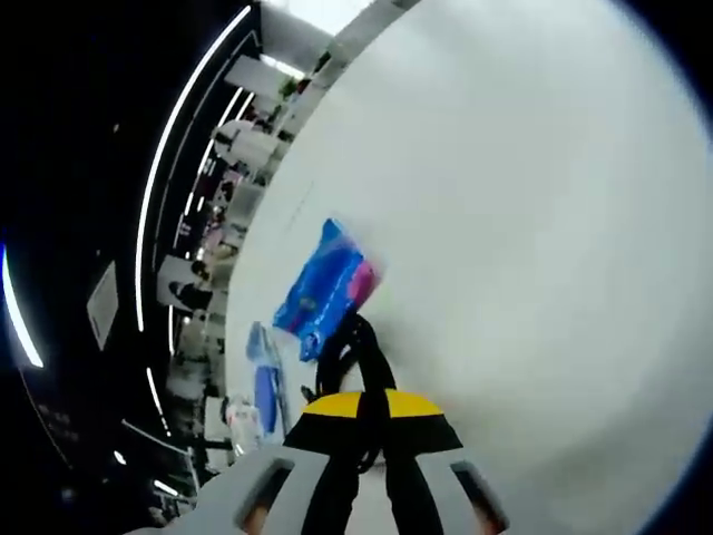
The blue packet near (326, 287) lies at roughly 8.8 in from the camera.
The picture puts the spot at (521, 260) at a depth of 4.1 in.
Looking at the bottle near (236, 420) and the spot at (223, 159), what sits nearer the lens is the bottle near (236, 420).
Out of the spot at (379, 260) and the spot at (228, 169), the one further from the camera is the spot at (228, 169).
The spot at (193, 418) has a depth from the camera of 124.8 in.
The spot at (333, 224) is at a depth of 7.9 in.
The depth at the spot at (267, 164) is 89.8 in.
